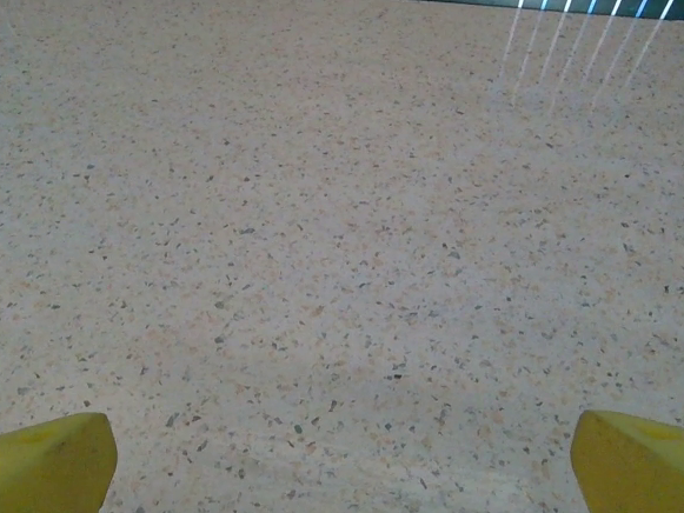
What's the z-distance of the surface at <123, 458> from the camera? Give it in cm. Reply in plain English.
Depth: 16.0 cm.
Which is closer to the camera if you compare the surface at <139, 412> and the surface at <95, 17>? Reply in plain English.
Should be the surface at <139, 412>.
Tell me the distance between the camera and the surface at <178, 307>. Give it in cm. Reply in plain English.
About 20.1 cm.
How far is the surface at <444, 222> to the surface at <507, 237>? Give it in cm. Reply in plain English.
I get 3.1 cm.
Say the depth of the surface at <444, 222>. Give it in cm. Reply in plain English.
It's roughly 23.3 cm from the lens.
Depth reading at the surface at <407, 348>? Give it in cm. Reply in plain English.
The camera is 18.9 cm from the surface at <407, 348>.
